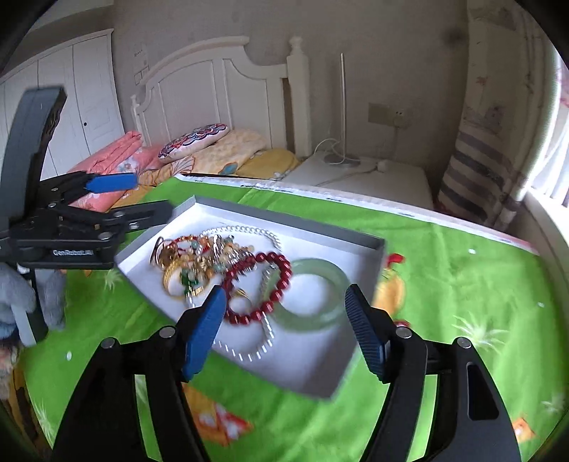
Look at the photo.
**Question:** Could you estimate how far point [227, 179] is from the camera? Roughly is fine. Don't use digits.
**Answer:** seventeen inches

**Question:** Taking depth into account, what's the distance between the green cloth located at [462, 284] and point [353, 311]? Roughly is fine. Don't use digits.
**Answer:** eight inches

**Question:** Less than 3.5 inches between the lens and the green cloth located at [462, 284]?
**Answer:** nope

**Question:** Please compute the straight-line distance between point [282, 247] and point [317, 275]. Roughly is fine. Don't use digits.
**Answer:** two inches

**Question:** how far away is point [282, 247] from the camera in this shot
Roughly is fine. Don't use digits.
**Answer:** ten inches

